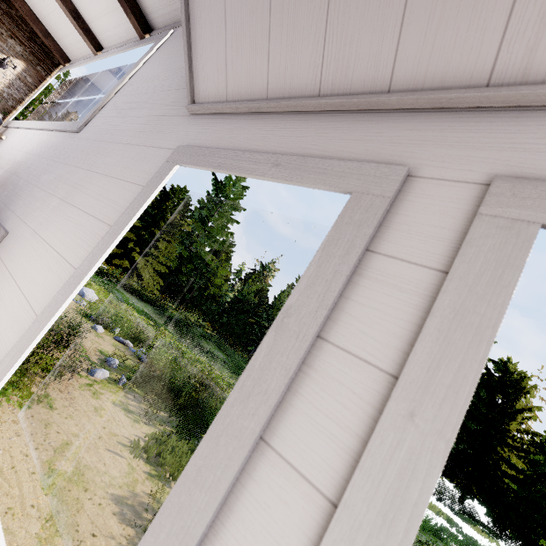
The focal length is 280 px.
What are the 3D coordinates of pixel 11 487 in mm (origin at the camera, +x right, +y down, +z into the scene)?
(-3229, 2644, 3451)

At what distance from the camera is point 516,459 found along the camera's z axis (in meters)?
33.3

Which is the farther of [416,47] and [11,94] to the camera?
[11,94]

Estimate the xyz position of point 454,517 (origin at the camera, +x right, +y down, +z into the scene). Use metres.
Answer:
(15.15, 20.34, 23.25)

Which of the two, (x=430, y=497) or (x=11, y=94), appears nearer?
(x=430, y=497)

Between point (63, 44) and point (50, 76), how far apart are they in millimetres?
549

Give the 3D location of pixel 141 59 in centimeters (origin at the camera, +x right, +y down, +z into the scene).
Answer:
(-105, -171, 227)

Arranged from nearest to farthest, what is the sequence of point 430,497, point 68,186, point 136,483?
point 430,497
point 68,186
point 136,483

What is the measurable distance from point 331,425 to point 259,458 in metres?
0.15

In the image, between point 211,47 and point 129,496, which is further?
point 129,496

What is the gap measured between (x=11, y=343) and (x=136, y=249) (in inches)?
1538

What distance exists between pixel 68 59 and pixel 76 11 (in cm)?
120

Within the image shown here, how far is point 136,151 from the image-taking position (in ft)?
4.76

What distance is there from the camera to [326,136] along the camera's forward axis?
34.4 inches

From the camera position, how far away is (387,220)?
639 millimetres

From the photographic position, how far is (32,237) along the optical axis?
1.49 meters

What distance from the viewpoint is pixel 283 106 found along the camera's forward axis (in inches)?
40.1

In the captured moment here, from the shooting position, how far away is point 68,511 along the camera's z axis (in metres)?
3.59

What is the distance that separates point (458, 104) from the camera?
2.29ft

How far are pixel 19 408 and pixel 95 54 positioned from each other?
5.57 meters

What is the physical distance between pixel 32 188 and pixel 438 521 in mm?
25747

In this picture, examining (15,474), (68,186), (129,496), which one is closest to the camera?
(68,186)

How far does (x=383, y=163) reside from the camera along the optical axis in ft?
2.38
